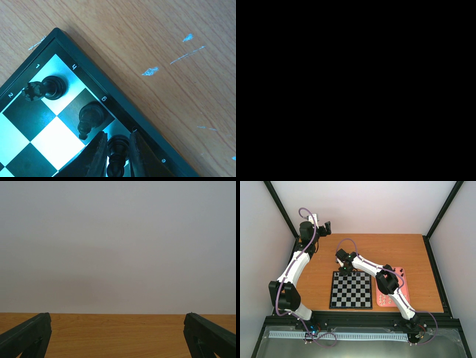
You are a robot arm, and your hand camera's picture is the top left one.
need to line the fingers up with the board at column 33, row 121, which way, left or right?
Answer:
left
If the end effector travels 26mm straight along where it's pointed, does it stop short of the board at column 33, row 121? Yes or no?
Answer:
no
